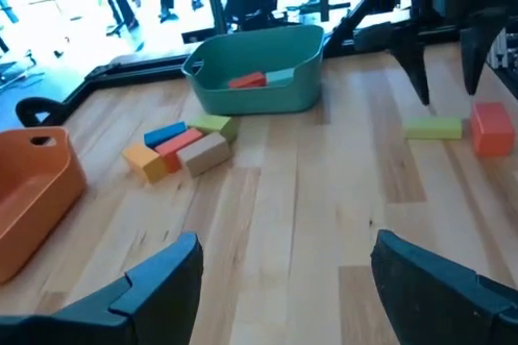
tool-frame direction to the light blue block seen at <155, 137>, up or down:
down
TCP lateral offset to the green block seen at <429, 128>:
right 19.8 centimeters
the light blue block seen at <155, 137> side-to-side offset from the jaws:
left 15.1 centimeters
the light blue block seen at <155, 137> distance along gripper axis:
37.2 centimeters
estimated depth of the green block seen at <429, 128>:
40.2 centimeters
